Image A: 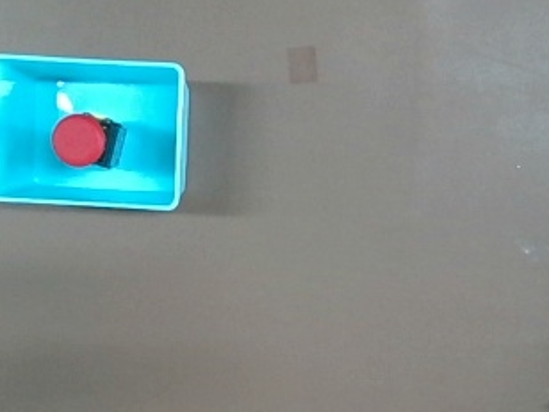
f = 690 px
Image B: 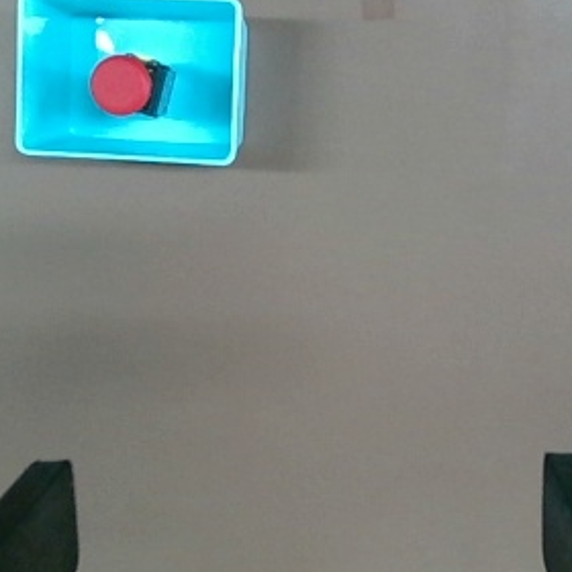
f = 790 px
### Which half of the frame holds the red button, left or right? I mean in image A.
left

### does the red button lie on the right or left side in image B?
left

